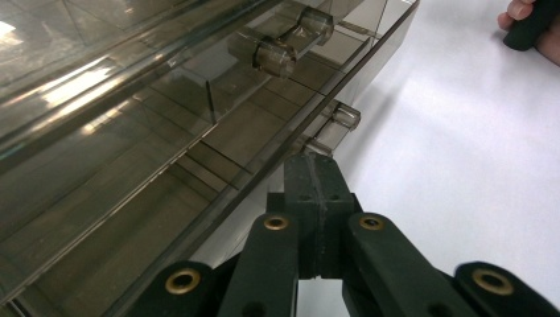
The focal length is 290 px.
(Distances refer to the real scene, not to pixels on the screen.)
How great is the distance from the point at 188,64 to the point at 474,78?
0.831ft

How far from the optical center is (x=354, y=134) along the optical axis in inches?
7.46

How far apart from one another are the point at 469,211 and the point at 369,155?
0.07 metres

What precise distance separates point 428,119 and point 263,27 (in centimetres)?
16.2

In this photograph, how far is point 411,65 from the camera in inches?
9.42

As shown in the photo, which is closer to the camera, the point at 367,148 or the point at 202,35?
the point at 202,35

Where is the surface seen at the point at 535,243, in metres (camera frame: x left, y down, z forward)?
(-0.140, 0.047, 0.156)

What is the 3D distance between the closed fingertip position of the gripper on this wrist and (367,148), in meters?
0.09

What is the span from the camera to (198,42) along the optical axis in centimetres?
6.7

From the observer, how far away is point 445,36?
0.27 m

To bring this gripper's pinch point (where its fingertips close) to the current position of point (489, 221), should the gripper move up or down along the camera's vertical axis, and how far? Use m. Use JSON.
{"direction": "down", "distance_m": 0.028}

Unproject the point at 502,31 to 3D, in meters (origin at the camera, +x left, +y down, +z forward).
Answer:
(-0.224, -0.129, 0.287)

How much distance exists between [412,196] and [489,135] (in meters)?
0.09

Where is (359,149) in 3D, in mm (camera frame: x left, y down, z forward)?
(-51, -6, 182)

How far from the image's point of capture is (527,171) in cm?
18.5

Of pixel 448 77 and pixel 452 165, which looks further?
pixel 448 77

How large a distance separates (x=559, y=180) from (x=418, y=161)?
0.303 feet

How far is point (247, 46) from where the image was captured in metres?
0.09

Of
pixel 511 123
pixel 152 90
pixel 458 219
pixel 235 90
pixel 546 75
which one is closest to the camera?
pixel 152 90

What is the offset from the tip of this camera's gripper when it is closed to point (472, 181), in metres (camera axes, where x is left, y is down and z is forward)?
(-0.109, 0.007, 0.063)

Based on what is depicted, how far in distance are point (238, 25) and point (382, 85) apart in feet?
0.56

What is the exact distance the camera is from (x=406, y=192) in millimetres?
168

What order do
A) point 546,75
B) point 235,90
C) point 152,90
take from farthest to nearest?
point 546,75 > point 235,90 > point 152,90

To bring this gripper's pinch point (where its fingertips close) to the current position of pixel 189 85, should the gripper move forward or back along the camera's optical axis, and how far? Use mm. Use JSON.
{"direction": "back", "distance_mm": 41}

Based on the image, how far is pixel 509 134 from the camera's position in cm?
20.3

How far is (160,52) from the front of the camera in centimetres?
6.0

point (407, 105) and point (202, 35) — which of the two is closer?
point (202, 35)
